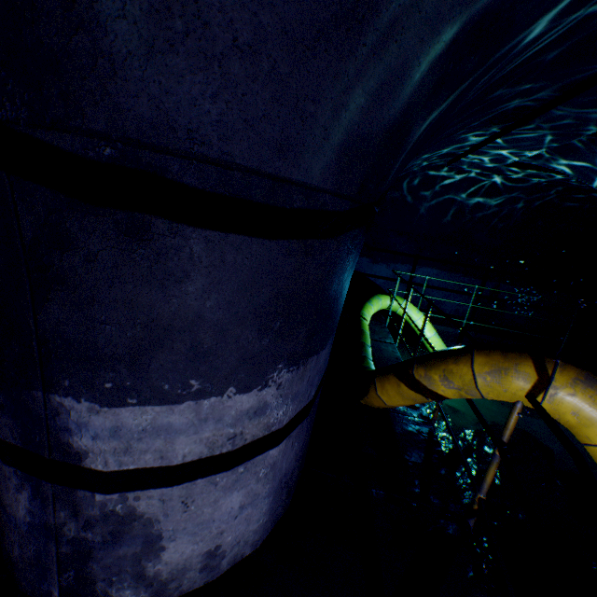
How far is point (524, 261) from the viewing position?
856 cm

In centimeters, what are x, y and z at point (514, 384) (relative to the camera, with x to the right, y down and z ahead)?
(150, 60, 208)

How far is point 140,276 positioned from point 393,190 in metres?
8.13

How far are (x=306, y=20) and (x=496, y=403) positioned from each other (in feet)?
24.1

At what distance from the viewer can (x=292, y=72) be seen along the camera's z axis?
2.95ft

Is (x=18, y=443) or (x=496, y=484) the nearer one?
(x=18, y=443)

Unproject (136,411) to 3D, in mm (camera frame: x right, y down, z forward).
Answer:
(-664, 465, 1226)

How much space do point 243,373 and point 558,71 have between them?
3711mm

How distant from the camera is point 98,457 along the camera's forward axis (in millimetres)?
1252

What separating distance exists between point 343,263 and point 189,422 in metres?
1.10

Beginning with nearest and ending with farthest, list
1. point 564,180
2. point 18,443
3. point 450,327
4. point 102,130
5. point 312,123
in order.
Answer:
point 102,130 < point 312,123 < point 18,443 < point 564,180 < point 450,327

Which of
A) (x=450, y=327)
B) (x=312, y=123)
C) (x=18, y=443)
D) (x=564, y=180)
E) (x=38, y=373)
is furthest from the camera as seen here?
(x=450, y=327)

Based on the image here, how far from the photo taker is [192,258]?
3.51 ft

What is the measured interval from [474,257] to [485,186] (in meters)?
2.22

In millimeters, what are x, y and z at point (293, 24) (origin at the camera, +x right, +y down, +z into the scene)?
(-14, -754, 822)

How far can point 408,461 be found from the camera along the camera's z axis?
2957 millimetres

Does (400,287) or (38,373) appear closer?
(38,373)

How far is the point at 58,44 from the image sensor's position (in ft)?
2.40

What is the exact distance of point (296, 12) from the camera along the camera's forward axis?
807mm

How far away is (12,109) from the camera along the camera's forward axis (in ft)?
2.69

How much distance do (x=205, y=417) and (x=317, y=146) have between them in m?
1.23

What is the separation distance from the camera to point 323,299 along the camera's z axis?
5.33 ft

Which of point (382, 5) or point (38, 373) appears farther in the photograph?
point (38, 373)
